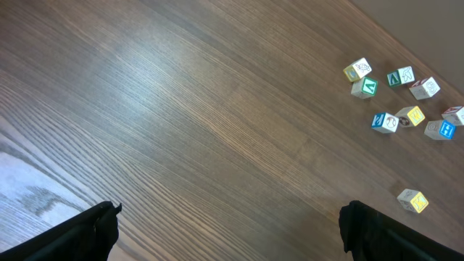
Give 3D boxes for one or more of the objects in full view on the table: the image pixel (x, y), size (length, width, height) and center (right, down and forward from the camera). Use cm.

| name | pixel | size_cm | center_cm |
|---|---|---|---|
| wooden alphabet block | [412, 200] | [3.5, 3.4, 3.1] | [34.8, 13.7, 45.3] |
| wooden alphabet block | [367, 87] | [3.5, 3.3, 3.2] | [25.5, -8.1, 45.7] |
| wooden alphabet block | [383, 122] | [3.7, 3.4, 3.1] | [29.7, -1.3, 45.8] |
| wooden alphabet block | [358, 69] | [3.4, 3.2, 3.0] | [24.4, -11.7, 45.9] |
| wooden alphabet block | [412, 116] | [3.7, 3.6, 3.1] | [35.1, -2.8, 46.7] |
| wooden alphabet block | [400, 76] | [3.5, 3.0, 3.1] | [33.9, -10.7, 47.2] |
| wooden alphabet block | [425, 88] | [3.7, 3.4, 3.1] | [39.1, -8.6, 47.8] |

